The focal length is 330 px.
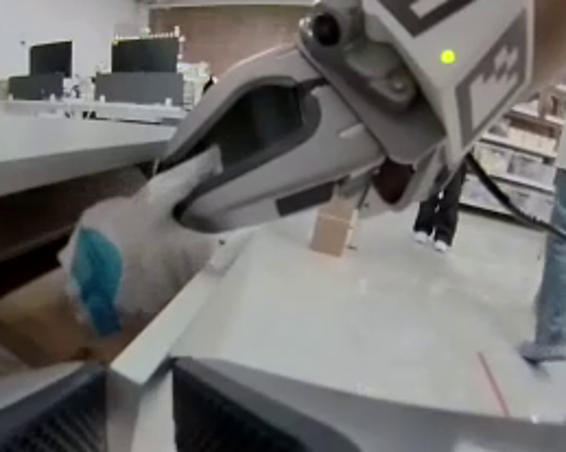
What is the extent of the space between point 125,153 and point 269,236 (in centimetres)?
214.6

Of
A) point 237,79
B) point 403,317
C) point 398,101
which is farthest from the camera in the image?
point 403,317

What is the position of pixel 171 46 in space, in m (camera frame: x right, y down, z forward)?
(-0.741, -1.369, 2.197)

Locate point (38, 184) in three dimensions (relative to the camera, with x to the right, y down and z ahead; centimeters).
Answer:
(-7.9, -1.4, 8.7)

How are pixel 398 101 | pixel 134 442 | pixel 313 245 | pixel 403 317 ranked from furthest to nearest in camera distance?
1. pixel 313 245
2. pixel 403 317
3. pixel 398 101
4. pixel 134 442

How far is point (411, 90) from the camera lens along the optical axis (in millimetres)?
146

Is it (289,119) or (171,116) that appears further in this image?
(171,116)

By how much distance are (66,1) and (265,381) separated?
473.1cm

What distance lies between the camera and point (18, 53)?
2454 millimetres

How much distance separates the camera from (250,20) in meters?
4.451

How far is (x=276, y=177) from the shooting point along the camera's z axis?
0.151 metres

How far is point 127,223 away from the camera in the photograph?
5.51 inches

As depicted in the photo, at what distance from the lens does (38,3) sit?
251.7 centimetres

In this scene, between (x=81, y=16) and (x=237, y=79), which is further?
(x=81, y=16)

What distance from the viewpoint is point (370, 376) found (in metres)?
1.215

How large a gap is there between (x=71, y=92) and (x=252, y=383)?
321.9cm

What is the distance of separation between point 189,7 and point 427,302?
195.13 inches

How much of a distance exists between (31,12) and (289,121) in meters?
4.184

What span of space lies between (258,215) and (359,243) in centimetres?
244.4

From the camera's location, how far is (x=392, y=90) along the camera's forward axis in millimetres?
148

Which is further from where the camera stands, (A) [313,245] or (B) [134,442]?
(A) [313,245]

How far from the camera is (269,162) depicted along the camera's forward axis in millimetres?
154

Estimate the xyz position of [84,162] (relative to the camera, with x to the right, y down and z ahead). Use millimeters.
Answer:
(-75, -25, 110)
